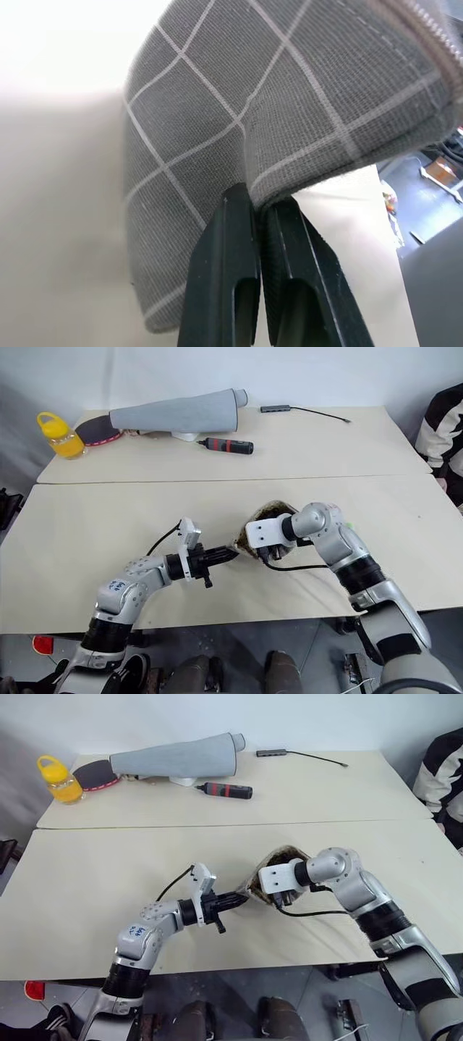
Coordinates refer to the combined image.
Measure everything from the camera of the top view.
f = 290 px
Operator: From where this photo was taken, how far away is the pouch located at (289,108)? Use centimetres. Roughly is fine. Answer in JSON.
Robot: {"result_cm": 8}
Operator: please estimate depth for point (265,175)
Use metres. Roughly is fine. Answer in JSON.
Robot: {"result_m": 0.07}
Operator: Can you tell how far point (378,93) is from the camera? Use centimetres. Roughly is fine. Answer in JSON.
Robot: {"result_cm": 6}
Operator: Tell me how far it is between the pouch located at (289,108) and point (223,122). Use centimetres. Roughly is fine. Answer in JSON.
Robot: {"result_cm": 3}
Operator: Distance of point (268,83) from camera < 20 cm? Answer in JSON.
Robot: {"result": true}
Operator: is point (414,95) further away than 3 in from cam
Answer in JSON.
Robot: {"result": false}
